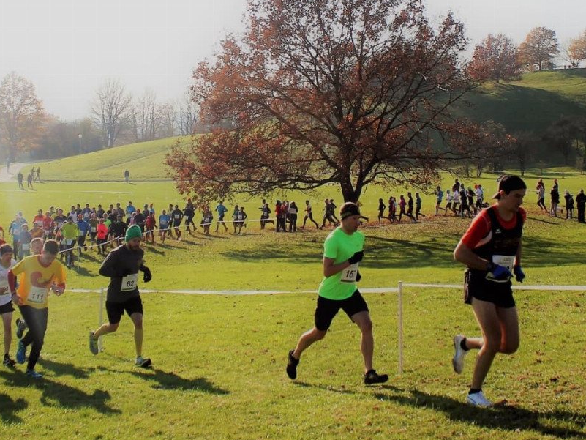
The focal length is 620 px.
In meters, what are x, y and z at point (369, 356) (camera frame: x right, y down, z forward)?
(0.91, 1.64, 7.57)

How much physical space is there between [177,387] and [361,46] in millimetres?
25527

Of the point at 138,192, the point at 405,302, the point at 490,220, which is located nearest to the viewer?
the point at 490,220

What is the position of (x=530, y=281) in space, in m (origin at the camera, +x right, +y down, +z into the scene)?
(5.63, 1.47, 15.52)

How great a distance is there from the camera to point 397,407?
6.66m

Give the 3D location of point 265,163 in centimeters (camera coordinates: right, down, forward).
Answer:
(-137, -281, 3079)

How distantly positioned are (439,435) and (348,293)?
203 centimetres

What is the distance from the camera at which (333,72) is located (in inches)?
1211

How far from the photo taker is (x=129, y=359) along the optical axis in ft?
32.6

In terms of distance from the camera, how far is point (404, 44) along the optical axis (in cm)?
3078

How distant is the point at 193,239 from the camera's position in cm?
3223

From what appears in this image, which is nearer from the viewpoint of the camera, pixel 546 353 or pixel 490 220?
pixel 490 220

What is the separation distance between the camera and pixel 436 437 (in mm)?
5866

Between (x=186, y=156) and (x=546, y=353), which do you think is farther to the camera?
(x=186, y=156)

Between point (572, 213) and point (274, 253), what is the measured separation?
65.1ft

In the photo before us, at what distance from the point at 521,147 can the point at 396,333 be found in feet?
245

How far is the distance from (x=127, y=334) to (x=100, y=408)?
4460 mm

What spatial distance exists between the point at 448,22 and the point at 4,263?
26.7 m

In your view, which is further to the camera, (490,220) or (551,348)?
(551,348)

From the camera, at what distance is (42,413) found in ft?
23.8

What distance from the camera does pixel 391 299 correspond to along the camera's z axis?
1358cm

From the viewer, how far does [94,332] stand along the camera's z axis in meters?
9.75

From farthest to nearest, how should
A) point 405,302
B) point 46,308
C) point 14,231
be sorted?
point 14,231 → point 405,302 → point 46,308
